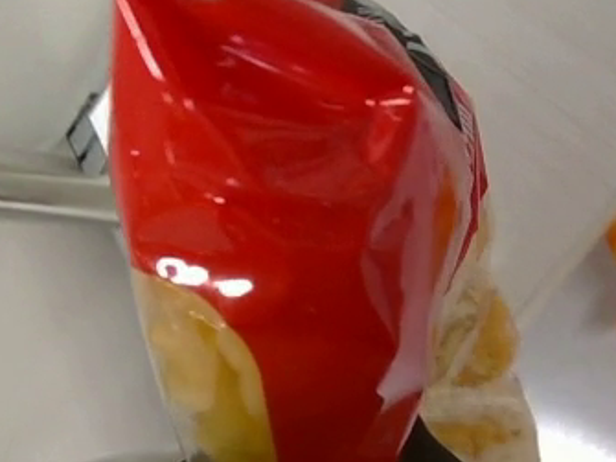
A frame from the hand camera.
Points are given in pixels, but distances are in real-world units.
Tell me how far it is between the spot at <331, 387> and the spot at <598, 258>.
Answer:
The straight-line distance between the spot at <331, 387> and the spot at <598, 258> is 10.8 inches.
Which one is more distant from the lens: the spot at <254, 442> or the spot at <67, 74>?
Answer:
From the camera's viewpoint, the farther of the spot at <254, 442> and the spot at <67, 74> is the spot at <67, 74>.
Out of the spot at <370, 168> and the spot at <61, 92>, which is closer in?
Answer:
Of the spot at <370, 168> and the spot at <61, 92>, the one in front from the camera's view is the spot at <370, 168>.
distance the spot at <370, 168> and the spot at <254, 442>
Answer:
The distance of the spot at <370, 168> from the spot at <254, 442> is about 1.2 inches.
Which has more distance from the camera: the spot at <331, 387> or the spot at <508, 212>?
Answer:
Of the two, the spot at <508, 212> and the spot at <331, 387>, the farther is the spot at <508, 212>.
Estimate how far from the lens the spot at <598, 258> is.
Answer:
The distance between the lens and the spot at <598, 258> is 12.4 inches.
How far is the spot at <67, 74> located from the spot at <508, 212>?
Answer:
The spot at <67, 74> and the spot at <508, 212> sit about 16.1 inches from each other.
